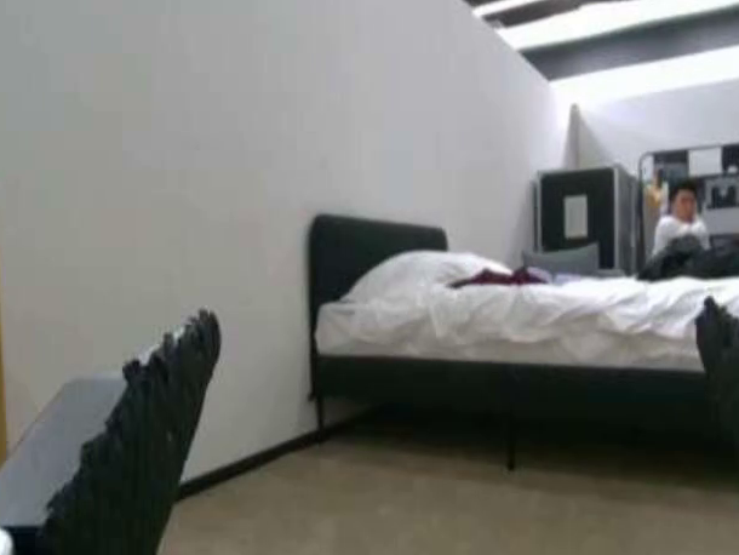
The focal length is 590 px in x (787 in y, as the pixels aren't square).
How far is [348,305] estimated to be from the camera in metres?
2.83

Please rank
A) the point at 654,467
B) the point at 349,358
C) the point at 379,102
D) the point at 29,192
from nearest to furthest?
the point at 29,192, the point at 654,467, the point at 349,358, the point at 379,102

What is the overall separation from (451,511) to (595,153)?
18.086 ft

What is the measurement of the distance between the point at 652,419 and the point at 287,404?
1.52 metres

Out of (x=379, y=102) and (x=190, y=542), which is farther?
(x=379, y=102)

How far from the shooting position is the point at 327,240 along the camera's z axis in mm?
2897

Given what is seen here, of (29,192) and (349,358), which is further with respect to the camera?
(349,358)

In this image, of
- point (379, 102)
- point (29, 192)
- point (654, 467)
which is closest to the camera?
point (29, 192)

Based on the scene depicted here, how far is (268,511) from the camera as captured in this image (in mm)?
1991

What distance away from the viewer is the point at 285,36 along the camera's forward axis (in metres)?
2.73

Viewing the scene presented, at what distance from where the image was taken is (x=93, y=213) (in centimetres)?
192.9

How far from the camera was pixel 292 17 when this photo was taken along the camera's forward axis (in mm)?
2774

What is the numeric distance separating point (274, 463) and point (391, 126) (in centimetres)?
168.2

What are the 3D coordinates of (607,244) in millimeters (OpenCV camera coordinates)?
(2298, -246, 5578)

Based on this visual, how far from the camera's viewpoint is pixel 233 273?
7.932 feet

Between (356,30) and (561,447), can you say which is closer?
(561,447)

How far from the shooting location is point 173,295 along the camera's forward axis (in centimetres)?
216.7

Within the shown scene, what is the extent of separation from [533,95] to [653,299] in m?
4.10

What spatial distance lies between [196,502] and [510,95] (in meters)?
4.08

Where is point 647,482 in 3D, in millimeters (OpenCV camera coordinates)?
(1020, 562, 2065)

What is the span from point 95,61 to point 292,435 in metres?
1.36

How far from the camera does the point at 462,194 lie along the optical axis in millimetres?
4332

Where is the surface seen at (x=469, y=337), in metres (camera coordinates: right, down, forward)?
(0.410, 0.182, 2.387)
